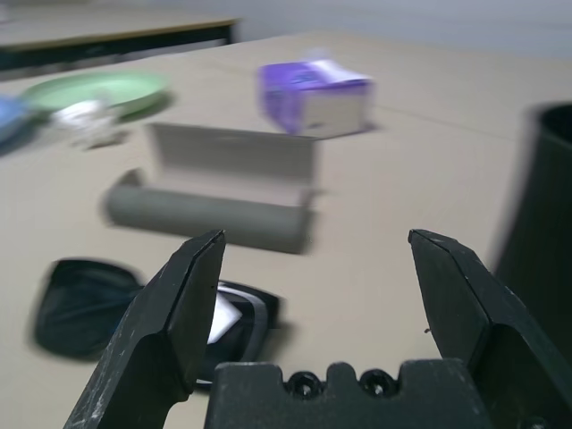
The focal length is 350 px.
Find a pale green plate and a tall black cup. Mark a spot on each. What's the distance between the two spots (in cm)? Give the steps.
Pale green plate: pixel (104, 87), depth ≈ 56.2 cm
Tall black cup: pixel (534, 263), depth ≈ 14.8 cm
Gap in the image plane ≈ 45.5 cm
Depth gap = 56.2 - 14.8 = 41.4 cm
Straight-line distance = √(gap in the image plane² + depth gap²) = √(45.5² + 41.4²) = 61.5 cm
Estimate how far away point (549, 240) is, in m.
0.140
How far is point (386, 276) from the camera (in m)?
0.229
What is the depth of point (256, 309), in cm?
17.9
